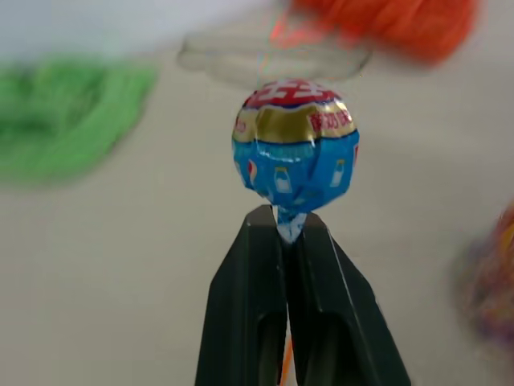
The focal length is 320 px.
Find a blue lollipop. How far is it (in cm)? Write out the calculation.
Position in the image: (295, 153)
Edge pixels: (239, 172), (351, 116)
Span in the image = √((351 - 239)² + (172 - 116)²) = 125 px
Actual span ≈ 2.8 cm
Distance from the camera = focal length · actual span / span in the image = 320 · 2.8 / 125 = 7.2 cm
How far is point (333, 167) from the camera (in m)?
0.067
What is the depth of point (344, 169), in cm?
6.9
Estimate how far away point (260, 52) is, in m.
0.499
